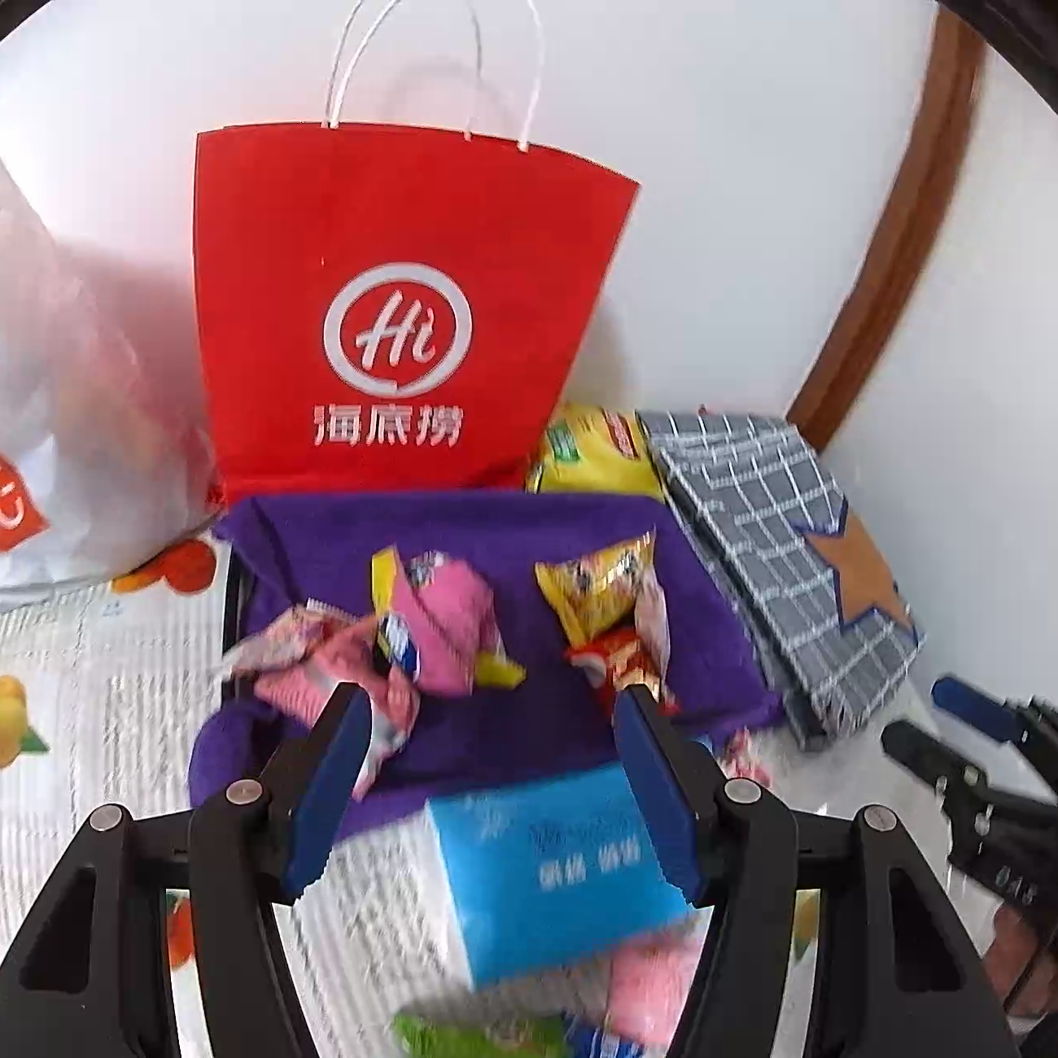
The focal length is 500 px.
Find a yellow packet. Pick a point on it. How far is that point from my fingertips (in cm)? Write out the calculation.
Where the fingertips would meet: at (490, 696), depth ≈ 13.1 cm
Yellow packet: at (589, 592), depth ≈ 32.7 cm
Ahead = object depth − fingertip depth = 32.7 − 13.1 = 19.6 cm
Right of the fingertips ≈ 6.5 cm
Down from the fingertips ≈ -1.7 cm
Straight-line distance = √(ahead² + right² + down²) = √(19.6² + 6.5² + (-1.7)²) = 20.7 cm
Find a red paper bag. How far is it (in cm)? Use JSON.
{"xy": [400, 288], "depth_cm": 23.2}
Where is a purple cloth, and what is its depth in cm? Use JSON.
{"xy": [304, 548], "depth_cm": 32.6}
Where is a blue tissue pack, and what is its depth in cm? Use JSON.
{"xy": [553, 872], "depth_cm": 18.0}
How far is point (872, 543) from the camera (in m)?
0.440
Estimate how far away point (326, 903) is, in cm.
19.6
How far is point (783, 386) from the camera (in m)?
0.550
